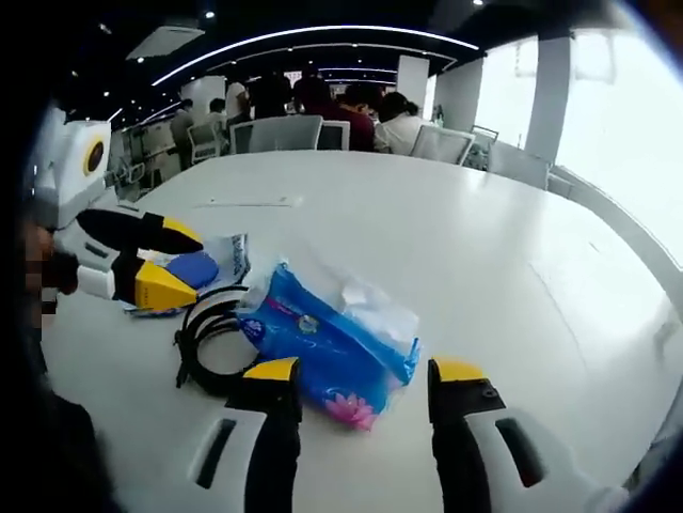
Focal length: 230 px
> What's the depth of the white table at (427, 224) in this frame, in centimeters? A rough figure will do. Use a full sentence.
The white table at (427, 224) lies at roughly 41 centimeters from the camera.
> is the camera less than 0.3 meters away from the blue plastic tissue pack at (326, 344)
yes
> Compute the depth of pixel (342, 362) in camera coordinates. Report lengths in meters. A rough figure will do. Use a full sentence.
Pixel (342, 362) appears at a camera distance of 0.15 meters.
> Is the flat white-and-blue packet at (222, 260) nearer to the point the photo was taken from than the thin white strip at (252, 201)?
yes
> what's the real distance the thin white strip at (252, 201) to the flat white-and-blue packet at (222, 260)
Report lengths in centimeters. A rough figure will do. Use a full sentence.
In the real scene, the thin white strip at (252, 201) and the flat white-and-blue packet at (222, 260) are separated by 23 centimeters, point to point.
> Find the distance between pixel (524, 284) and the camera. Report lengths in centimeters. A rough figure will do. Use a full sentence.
Pixel (524, 284) is at a depth of 29 centimeters.
